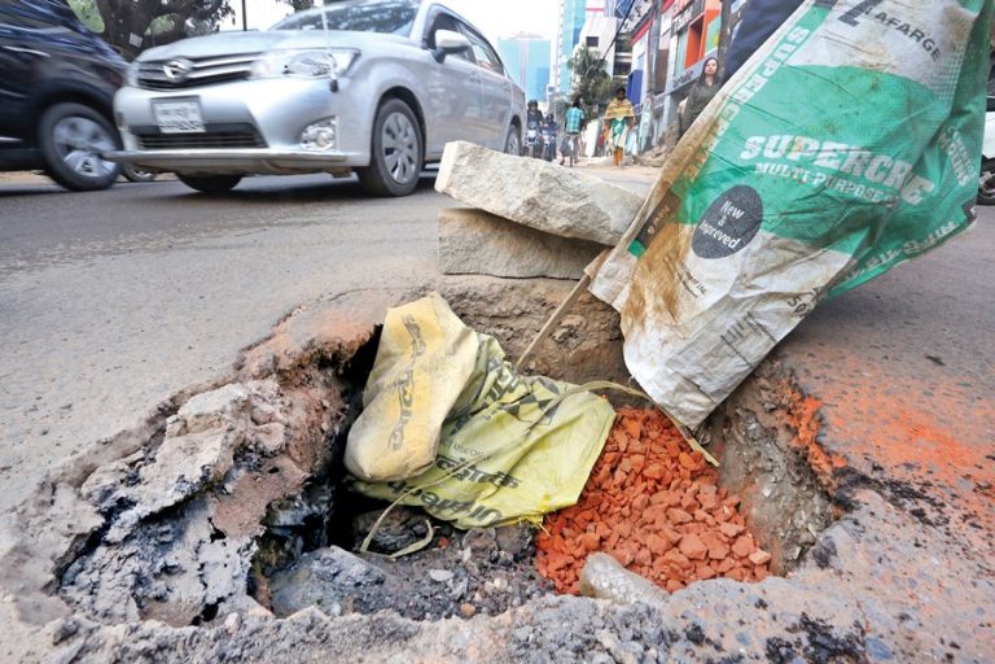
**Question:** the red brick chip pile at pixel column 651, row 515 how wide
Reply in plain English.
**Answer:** Maybe 0.388 metres.

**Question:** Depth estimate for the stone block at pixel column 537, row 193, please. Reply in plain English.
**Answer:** 1.274 metres.

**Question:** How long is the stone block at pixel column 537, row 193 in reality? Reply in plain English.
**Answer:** close to 0.387 metres

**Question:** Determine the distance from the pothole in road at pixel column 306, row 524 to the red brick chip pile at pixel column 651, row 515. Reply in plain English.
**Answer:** My estimate is 0.570 metres.

